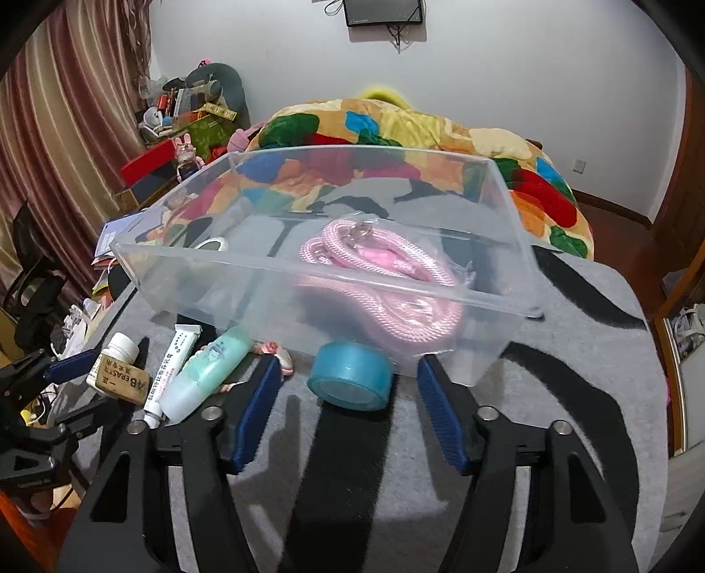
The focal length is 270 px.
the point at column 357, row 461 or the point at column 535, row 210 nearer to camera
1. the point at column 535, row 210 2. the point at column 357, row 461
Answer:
2
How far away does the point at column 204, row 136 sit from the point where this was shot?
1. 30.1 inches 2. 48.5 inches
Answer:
2
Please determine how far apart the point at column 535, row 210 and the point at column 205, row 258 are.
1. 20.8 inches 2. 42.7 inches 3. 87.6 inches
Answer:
1
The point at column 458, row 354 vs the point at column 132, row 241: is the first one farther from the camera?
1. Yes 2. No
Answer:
2
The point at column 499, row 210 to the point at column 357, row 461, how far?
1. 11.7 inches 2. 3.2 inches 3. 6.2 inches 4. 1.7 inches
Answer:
3
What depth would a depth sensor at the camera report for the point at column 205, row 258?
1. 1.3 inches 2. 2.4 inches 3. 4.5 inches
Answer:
3
